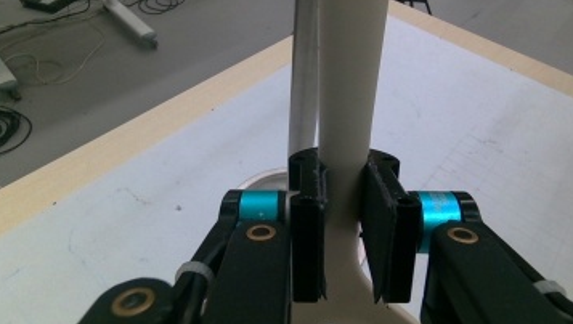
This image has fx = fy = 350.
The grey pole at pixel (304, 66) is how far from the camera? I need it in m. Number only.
0.192
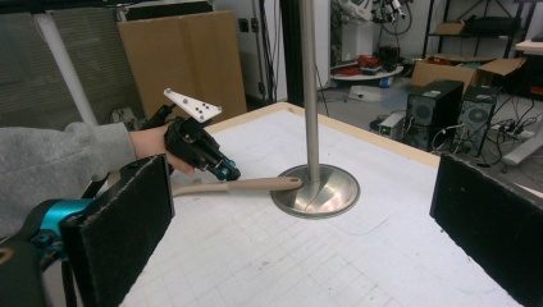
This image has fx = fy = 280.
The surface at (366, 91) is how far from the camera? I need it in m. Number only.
2.821
